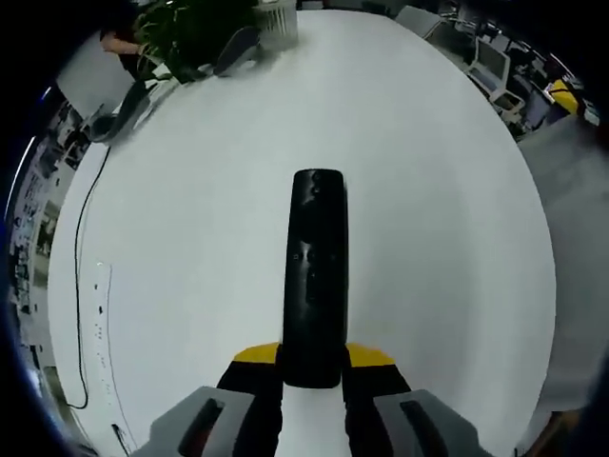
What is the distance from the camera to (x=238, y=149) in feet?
0.575

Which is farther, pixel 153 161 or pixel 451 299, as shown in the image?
pixel 153 161

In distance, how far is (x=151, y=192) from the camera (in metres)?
0.171

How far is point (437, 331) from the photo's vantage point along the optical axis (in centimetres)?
12.3

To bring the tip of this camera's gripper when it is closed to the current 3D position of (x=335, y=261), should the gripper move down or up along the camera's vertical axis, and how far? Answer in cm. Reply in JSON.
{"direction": "up", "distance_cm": 4.0}

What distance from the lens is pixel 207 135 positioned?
18.7 cm

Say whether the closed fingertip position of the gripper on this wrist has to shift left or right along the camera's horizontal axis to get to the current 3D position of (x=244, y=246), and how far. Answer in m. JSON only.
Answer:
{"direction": "left", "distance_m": 0.051}

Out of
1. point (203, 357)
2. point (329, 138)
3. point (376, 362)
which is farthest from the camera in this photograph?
point (329, 138)

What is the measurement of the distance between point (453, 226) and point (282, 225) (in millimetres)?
145

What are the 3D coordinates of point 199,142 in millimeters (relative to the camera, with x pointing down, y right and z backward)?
(-118, -134, -185)

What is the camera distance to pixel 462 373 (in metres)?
0.109

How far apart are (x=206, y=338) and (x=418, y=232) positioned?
0.613ft

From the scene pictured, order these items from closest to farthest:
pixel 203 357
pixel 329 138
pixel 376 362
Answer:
1. pixel 376 362
2. pixel 203 357
3. pixel 329 138

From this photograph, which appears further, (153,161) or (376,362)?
(153,161)

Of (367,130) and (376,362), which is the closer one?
(376,362)

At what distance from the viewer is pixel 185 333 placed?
0.131 m

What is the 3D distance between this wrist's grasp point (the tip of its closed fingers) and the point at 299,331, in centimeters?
1.7

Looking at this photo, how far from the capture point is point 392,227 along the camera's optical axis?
0.147m

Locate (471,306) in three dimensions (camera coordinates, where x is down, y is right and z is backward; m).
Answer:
(0.052, 0.132, -0.125)

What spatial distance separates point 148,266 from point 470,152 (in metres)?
0.372

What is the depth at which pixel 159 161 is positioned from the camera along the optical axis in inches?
7.26

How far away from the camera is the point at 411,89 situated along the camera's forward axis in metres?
0.201

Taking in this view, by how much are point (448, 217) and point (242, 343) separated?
196 mm

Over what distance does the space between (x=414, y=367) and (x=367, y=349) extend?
65 mm

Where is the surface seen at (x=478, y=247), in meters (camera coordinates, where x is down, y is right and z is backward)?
(0.003, 0.148, -0.138)

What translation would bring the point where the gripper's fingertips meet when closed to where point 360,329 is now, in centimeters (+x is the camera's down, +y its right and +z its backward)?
(0.9, 3.4, -0.4)

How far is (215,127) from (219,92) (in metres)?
0.097
